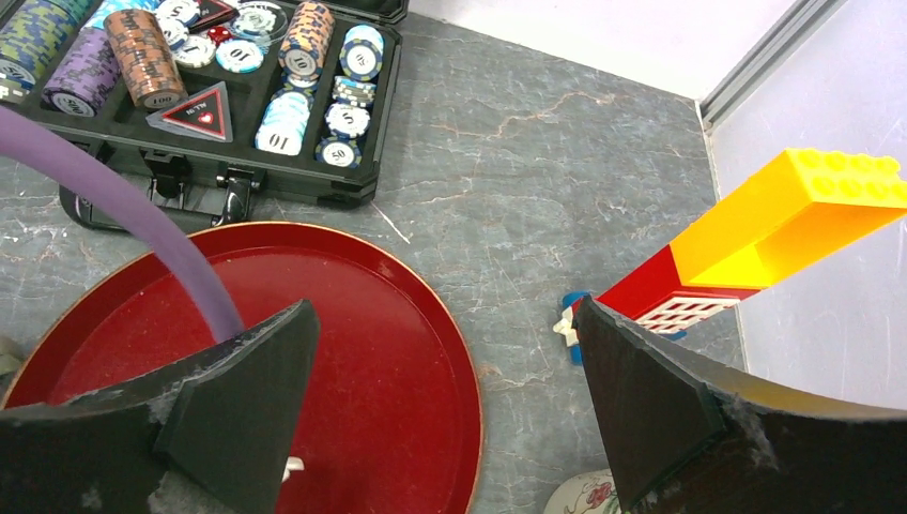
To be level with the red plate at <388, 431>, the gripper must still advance 0.037 meters.
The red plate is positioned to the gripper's left.
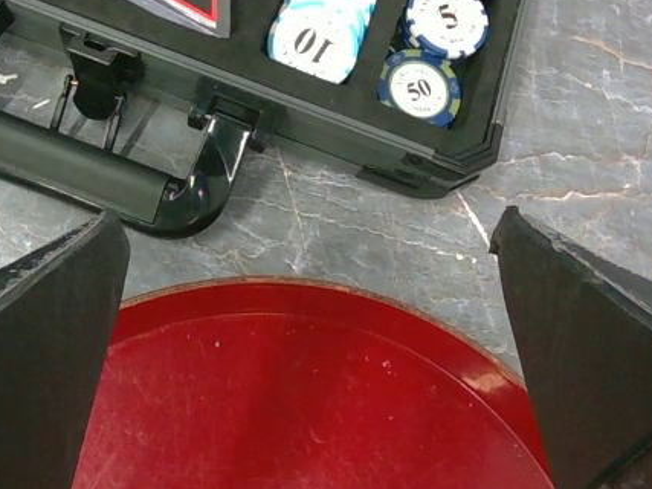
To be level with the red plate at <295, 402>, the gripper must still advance 0.009 meters.
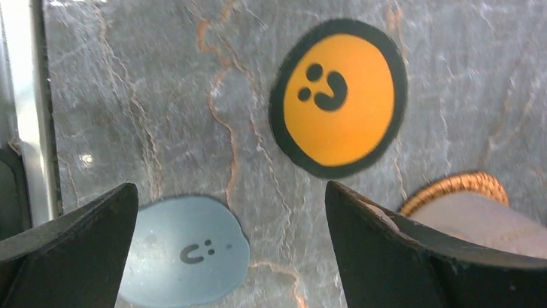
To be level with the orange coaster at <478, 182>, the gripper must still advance 0.041 meters.
